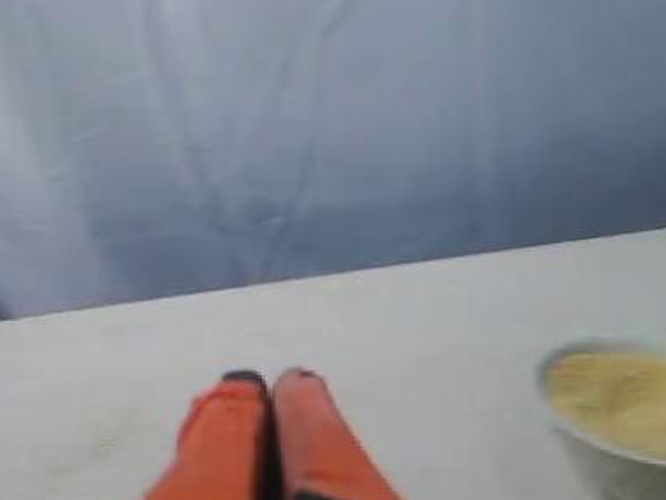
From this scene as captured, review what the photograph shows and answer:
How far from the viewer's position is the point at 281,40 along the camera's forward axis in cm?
75.5

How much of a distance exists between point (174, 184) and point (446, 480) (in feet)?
1.390

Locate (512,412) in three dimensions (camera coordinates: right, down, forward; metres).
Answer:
(0.110, 0.099, 0.545)

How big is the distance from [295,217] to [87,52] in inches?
9.96

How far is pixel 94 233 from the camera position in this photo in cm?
80.7

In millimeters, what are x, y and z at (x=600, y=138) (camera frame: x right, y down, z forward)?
(258, -109, 849)

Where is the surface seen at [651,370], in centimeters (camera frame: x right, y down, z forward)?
(17.9, 6.7, 50.8)

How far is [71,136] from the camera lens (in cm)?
76.0

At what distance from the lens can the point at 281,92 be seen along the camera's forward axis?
0.780 metres

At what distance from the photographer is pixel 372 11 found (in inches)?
29.76

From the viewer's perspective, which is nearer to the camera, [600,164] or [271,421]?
[271,421]

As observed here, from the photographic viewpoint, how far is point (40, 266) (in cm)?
81.2

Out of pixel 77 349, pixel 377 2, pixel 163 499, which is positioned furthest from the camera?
pixel 377 2

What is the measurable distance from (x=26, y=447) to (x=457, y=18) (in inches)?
20.17

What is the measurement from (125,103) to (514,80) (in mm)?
361

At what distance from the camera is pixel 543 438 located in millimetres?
521

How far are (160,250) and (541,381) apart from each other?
44.8cm

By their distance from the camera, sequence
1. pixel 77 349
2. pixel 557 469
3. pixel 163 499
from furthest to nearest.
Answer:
pixel 77 349 → pixel 557 469 → pixel 163 499

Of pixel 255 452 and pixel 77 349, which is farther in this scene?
pixel 77 349

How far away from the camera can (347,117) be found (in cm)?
80.0

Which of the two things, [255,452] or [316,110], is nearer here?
[255,452]

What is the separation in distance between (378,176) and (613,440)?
0.425m

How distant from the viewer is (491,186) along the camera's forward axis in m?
0.853
